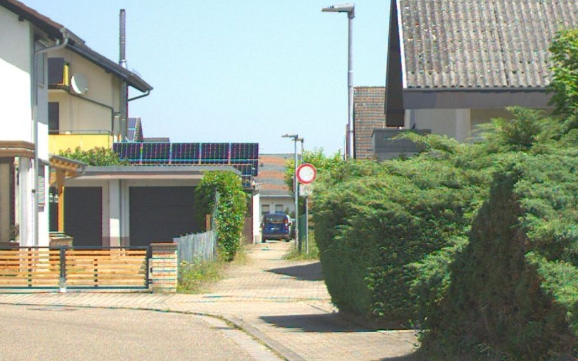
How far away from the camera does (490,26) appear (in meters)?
46.2

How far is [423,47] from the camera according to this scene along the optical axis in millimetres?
45296

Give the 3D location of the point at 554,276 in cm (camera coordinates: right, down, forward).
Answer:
(203, 73, 1632)

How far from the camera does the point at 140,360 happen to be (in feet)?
71.3

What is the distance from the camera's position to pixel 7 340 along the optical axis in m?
24.6

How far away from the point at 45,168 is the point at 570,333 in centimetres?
3177

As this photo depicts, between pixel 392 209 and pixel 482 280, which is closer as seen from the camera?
pixel 482 280

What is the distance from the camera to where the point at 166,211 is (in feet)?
211

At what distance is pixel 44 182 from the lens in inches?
1856

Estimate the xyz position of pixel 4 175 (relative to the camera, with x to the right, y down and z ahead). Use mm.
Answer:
(-6341, -103, 47986)

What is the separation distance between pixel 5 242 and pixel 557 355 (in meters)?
23.6

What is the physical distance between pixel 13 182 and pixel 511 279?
3058 centimetres

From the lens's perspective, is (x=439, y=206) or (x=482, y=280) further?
(x=439, y=206)

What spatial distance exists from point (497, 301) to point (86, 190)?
120 feet

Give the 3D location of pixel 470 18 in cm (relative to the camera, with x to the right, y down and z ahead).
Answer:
(397, -351, 4665)

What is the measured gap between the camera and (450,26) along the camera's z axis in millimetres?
46109

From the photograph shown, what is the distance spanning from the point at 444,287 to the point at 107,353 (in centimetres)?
374

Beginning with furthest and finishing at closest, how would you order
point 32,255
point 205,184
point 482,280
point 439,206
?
point 205,184 → point 32,255 → point 439,206 → point 482,280

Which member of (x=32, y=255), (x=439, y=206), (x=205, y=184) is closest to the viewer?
(x=439, y=206)

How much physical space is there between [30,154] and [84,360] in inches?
1047

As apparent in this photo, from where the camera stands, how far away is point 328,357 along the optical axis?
72.0ft

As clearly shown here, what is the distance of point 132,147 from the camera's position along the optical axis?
77.1 meters
